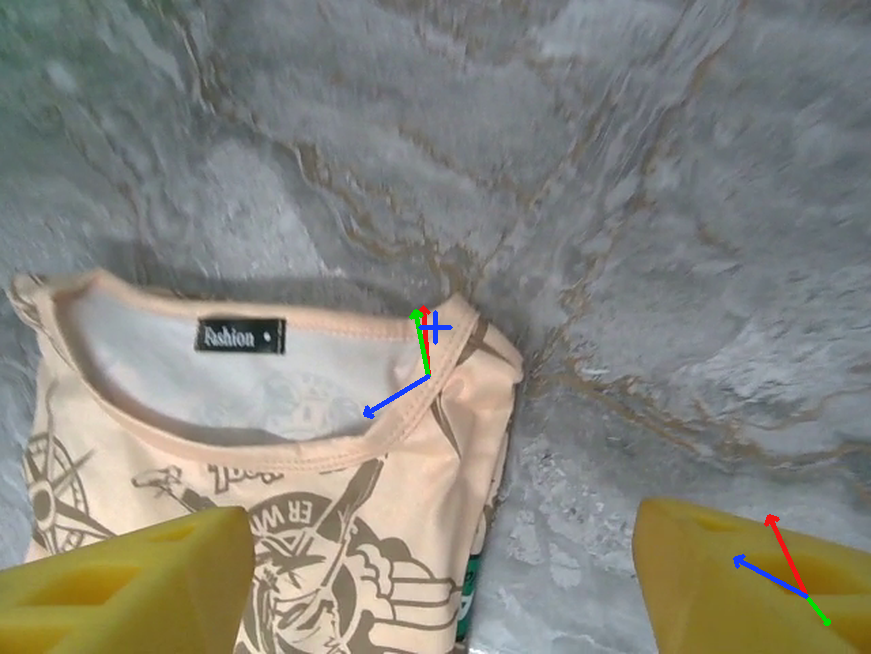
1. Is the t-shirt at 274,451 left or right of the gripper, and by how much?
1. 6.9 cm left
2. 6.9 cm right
1.
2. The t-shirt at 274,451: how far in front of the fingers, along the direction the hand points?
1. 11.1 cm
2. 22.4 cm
1.
